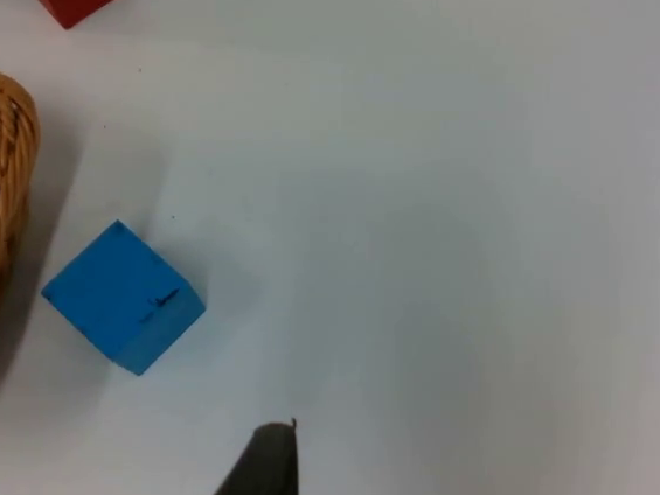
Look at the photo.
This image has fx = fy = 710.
what depth is pixel (95, 398) at
In centimetres, please. Tell me briefly. -> Somewhere near 35.9 cm.
How far does the camera sit from the blue cube at (125, 294)? In centimetres, please. Tell me briefly. -> Close to 32.6 cm.
Please tell me the depth of pixel (603, 151) as seen from the camera. In centimetres, please. Answer in a sentence. -> That's 40.3 cm.
Of pixel (251, 21) and pixel (188, 473), which is a longer way from the camera? Tell me briefly. -> pixel (251, 21)
Report the depth value at pixel (138, 127). In centimetres, please. Answer in a sentence. -> It's roughly 41.5 cm from the lens.
